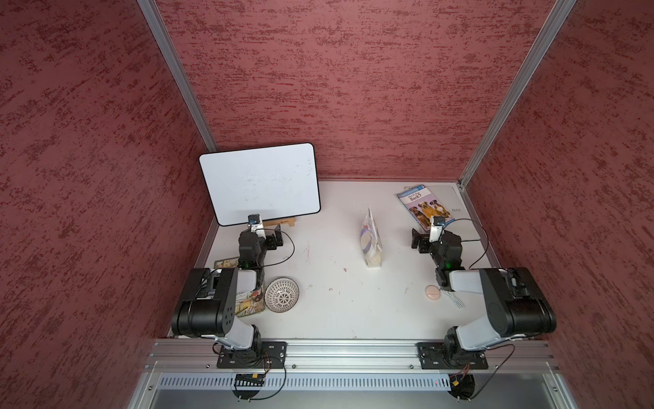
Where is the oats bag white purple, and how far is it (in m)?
(371, 248), 0.868 m
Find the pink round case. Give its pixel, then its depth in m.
(432, 292), 0.872 m
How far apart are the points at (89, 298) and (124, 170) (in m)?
0.314
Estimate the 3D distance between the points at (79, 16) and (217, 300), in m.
0.683
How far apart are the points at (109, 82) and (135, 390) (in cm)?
84.0
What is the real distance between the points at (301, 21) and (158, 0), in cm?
41.8
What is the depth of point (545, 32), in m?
0.759
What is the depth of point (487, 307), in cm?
50.5
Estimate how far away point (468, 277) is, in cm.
61.0
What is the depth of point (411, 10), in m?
0.729
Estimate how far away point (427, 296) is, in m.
0.870
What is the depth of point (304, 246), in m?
0.999
